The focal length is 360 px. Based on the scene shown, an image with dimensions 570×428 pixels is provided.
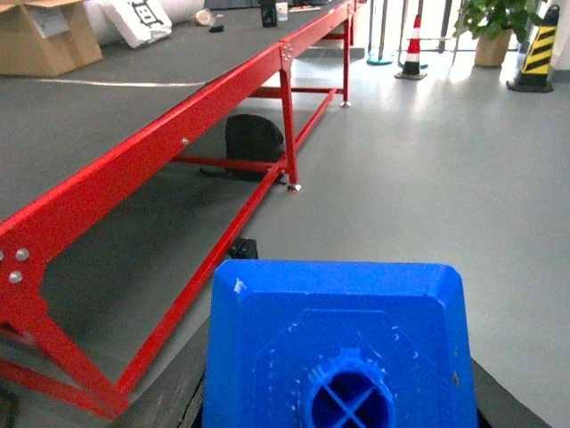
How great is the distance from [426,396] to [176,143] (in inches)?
38.80

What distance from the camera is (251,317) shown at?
0.06 meters

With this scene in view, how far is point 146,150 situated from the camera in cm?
85.1

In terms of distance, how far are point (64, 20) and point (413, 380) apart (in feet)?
5.72

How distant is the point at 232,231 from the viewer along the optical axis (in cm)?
157.2

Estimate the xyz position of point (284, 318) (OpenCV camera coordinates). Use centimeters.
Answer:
(-0.1, 1.7, 6.2)

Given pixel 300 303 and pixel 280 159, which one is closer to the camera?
pixel 300 303

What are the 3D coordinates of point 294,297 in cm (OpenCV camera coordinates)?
(0.0, 1.3, 6.3)

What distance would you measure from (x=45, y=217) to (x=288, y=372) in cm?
71.5

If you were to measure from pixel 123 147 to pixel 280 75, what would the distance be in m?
1.04

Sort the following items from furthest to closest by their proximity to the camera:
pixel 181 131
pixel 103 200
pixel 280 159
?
pixel 280 159
pixel 181 131
pixel 103 200

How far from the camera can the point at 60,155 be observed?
0.79 metres

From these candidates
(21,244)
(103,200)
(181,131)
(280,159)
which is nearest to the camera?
(21,244)

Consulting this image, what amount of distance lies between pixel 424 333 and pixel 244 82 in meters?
1.33

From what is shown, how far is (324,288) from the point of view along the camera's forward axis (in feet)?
0.21

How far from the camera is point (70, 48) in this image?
138.4 cm

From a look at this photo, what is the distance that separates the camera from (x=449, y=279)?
0.211ft

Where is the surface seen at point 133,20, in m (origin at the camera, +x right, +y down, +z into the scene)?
(-0.727, -0.927, 1.626)

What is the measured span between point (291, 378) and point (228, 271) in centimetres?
2.2

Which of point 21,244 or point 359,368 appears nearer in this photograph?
point 359,368

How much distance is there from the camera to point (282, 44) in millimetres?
1543

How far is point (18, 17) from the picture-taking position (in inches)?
47.88
